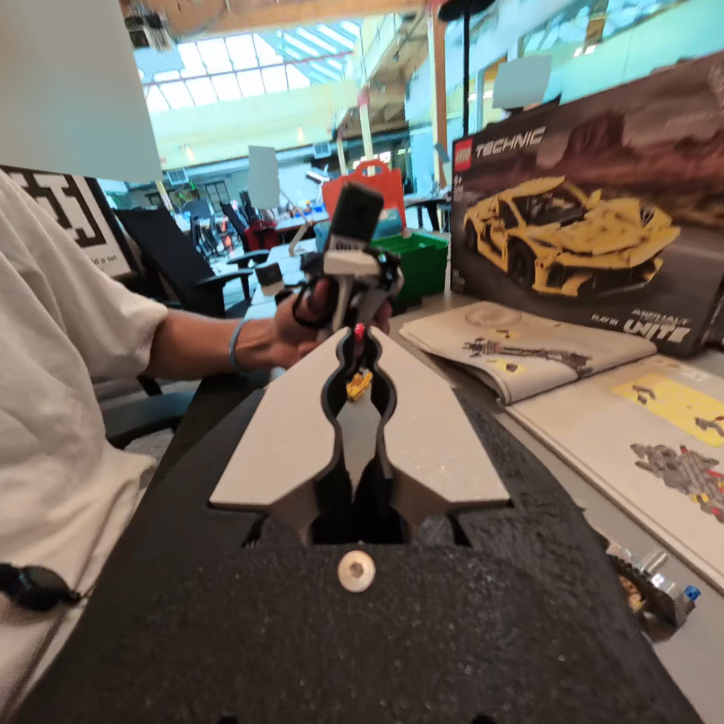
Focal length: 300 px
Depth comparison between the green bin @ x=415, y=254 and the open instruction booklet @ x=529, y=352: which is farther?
green bin
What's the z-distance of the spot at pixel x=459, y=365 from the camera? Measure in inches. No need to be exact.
15
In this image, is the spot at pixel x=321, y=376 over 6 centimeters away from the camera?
Yes
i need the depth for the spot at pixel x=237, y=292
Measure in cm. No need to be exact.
300
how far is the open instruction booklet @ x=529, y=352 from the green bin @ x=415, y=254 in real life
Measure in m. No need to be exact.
0.31
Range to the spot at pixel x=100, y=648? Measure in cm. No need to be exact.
4
